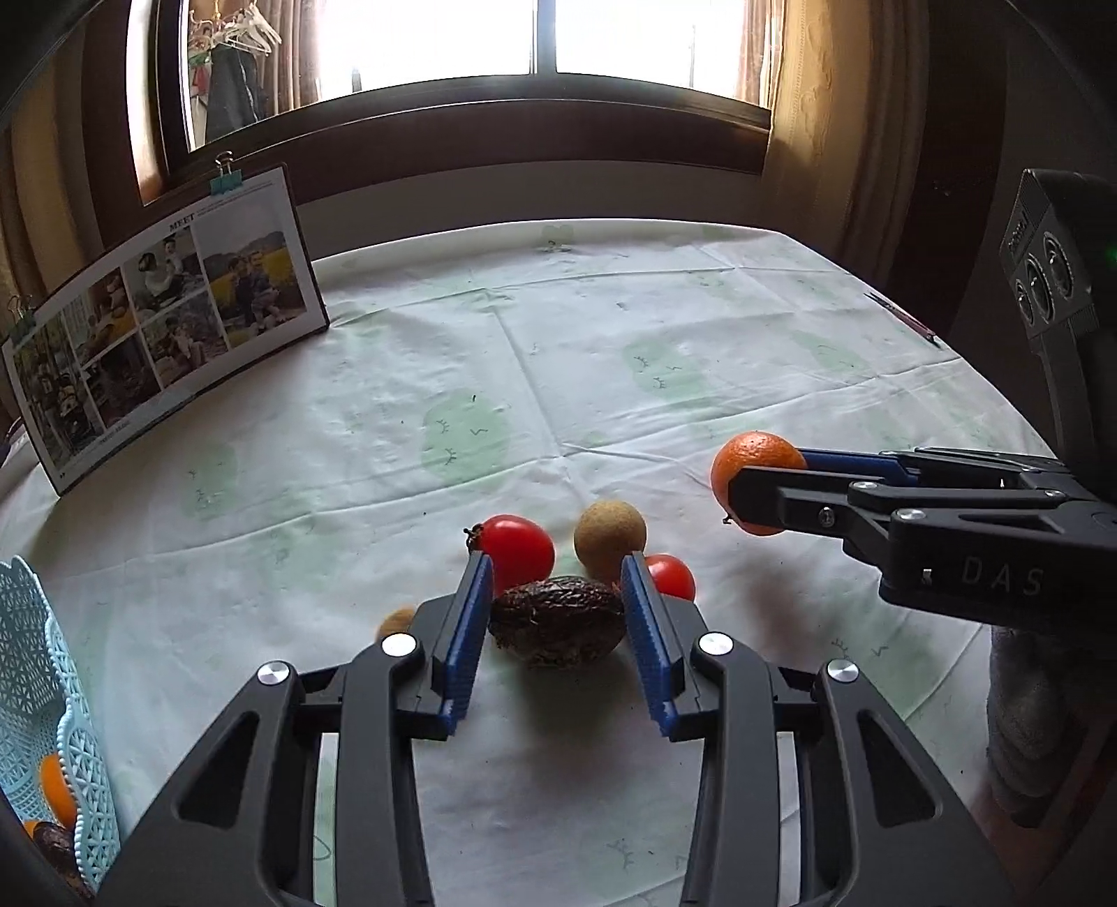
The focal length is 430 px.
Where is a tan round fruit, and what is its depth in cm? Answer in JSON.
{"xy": [611, 530], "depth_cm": 14.4}
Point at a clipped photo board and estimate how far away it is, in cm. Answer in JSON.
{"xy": [215, 288], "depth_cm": 22.0}
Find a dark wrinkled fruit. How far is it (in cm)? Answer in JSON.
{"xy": [560, 621], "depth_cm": 10.9}
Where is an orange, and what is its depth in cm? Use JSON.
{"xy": [754, 448], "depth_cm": 13.7}
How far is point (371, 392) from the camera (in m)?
0.230
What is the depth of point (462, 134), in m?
0.510
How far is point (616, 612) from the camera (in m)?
0.113
